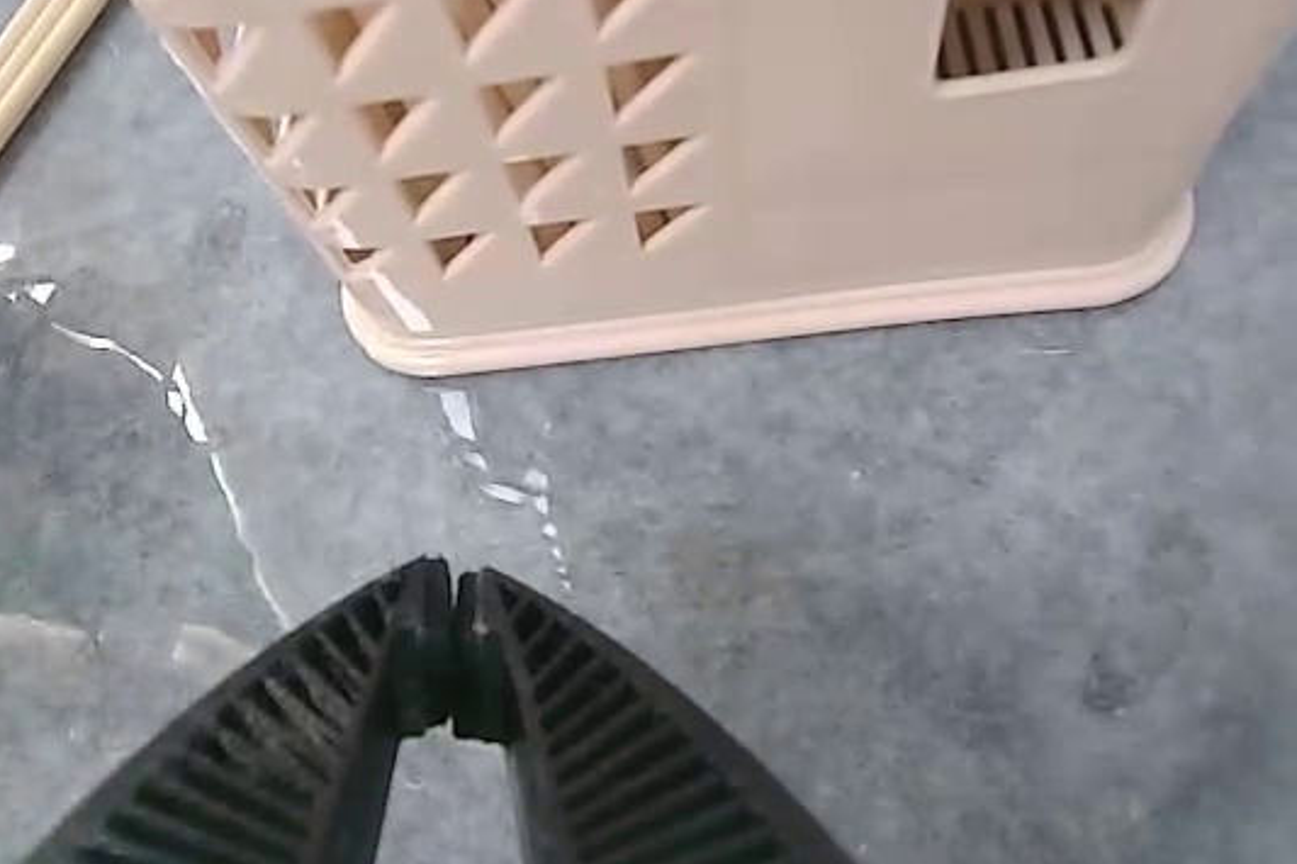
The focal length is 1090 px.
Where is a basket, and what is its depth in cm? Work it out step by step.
Pixel: (714, 149)
Edges: (210, 104), (1239, 104)
Span in the image = 1239 − 210 = 1029 px
Physical span ≈ 13.0 cm
Distance from the camera = focal length × physical span / span in the image = 1090 × 13.0 / 1029 = 13.8 cm
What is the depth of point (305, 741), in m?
0.099
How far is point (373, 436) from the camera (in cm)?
19.7
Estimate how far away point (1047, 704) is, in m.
0.157
